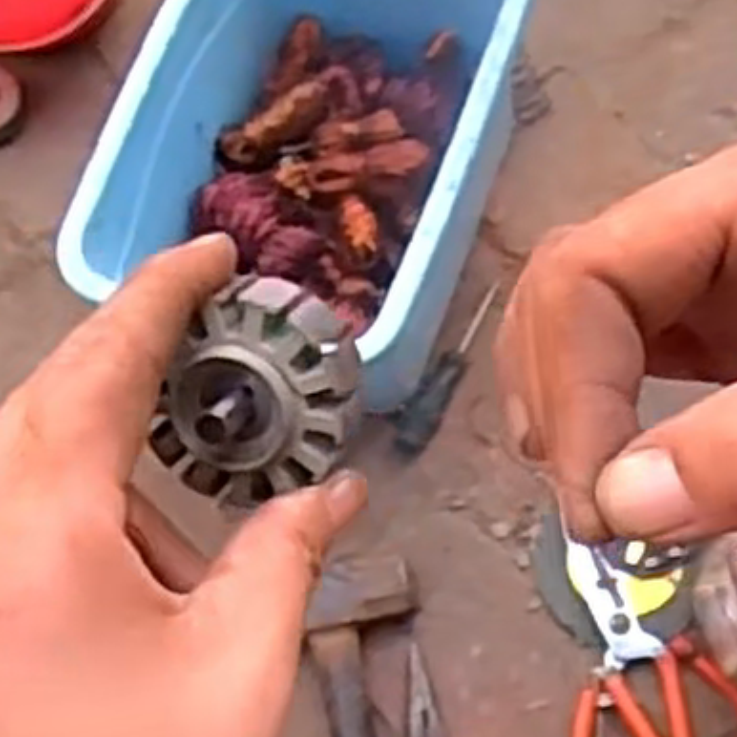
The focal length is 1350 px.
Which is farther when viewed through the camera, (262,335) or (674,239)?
(262,335)

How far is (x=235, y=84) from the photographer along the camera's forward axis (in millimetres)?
831

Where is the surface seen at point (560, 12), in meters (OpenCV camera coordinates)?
(0.124, -0.230, 0.866)

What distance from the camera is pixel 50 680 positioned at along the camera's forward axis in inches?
9.15

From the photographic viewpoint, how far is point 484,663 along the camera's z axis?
0.769 metres

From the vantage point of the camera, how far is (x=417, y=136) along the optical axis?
2.565 feet

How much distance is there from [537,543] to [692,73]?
12.23 inches

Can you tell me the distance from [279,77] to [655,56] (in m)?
0.238

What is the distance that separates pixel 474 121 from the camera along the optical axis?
69.7 cm

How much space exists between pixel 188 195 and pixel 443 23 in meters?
0.182

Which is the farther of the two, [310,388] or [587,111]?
[587,111]

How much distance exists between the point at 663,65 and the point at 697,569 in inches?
12.58

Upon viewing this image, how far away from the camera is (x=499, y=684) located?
764mm

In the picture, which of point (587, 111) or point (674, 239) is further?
point (587, 111)

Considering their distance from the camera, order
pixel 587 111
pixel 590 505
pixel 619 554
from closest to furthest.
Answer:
pixel 590 505
pixel 619 554
pixel 587 111

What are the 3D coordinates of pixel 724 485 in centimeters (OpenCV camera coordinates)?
(5.6, 1.8, 20.7)

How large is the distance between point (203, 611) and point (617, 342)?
0.095m

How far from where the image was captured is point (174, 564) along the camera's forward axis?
0.946ft

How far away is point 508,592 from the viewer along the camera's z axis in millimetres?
779

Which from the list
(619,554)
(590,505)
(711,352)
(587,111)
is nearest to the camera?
(590,505)

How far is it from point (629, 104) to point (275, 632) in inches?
25.43

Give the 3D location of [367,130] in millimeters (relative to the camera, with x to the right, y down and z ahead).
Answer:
(0, -140, 799)

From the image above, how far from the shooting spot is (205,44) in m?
0.781
